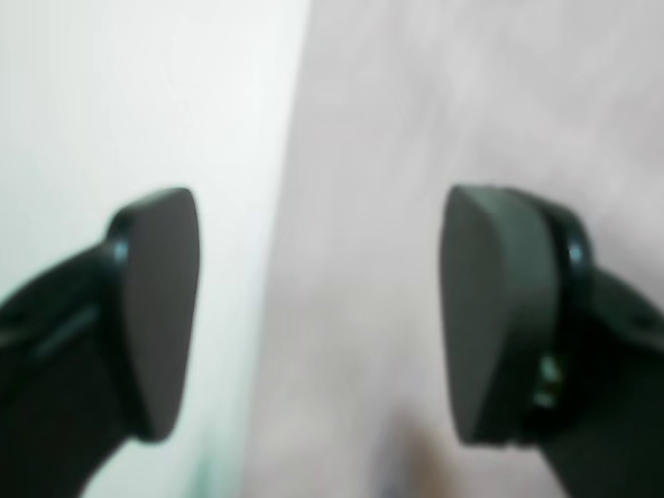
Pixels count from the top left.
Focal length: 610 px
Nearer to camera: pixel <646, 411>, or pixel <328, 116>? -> pixel <646, 411>
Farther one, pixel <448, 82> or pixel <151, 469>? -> pixel <448, 82>
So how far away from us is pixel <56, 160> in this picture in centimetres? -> 22.8 cm
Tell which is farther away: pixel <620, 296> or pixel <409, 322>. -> pixel <409, 322>
